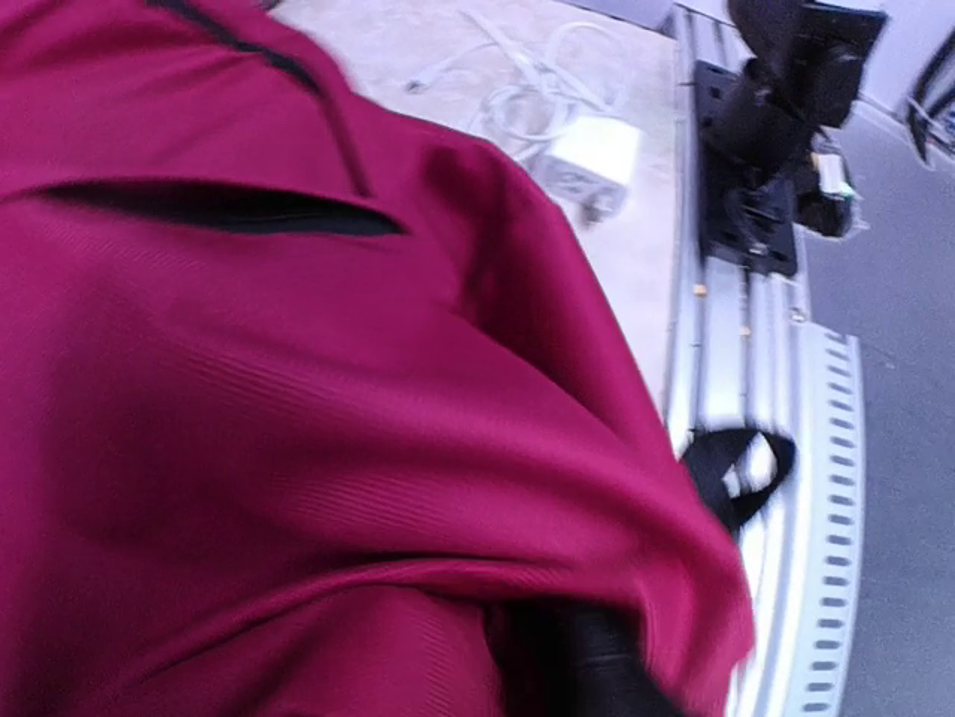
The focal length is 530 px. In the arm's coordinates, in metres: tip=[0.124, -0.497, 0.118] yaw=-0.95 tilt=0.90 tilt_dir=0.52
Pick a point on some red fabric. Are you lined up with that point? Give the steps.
Red fabric: pixel (293, 421)
Spot straight below the gripper: (485, 620)
Error right in the picture ~ -0.039 m
Error up in the picture ~ 0.038 m
Picture right, in the arm's axes = (cos(yaw), sin(yaw)) = (cos(-0.95), sin(-0.95)) = (0.582, -0.813)
Picture up, in the arm's axes = (-sin(yaw), cos(yaw)) = (0.813, 0.582)
Move = error right * picture right + error up * picture up = -0.039 * (0.582, -0.813) + 0.038 * (0.813, 0.582) = (0.008, 0.054) m
Goal = tip + move = (0.124, -0.497) + (0.008, 0.054) = (0.132, -0.443) m
Distance to move = sqrt(0.008**2 + 0.054**2) = 0.055 m
Lined up (within 0.02 m)? 0.055 >= 0.02, so no
